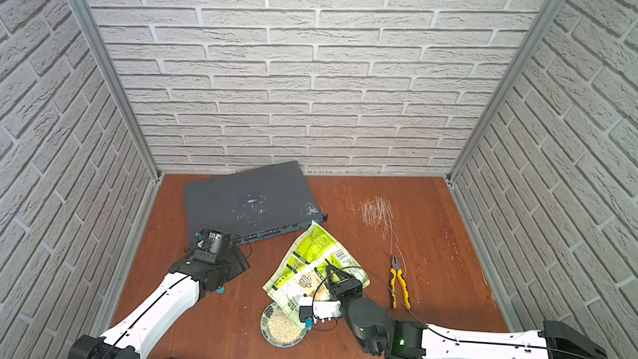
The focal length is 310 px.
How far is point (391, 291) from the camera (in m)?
0.920
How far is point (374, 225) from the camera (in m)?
1.081
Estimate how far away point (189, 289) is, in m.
0.566
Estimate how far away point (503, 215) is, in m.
0.986
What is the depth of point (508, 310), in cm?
94.8
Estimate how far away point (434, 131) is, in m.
1.115
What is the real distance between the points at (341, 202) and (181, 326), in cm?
66.3
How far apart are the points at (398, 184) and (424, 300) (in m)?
0.466
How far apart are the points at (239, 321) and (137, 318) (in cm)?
43.5
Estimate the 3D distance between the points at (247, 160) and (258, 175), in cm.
7.5
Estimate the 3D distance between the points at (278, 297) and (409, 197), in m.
0.691
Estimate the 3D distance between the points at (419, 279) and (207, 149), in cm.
85.7
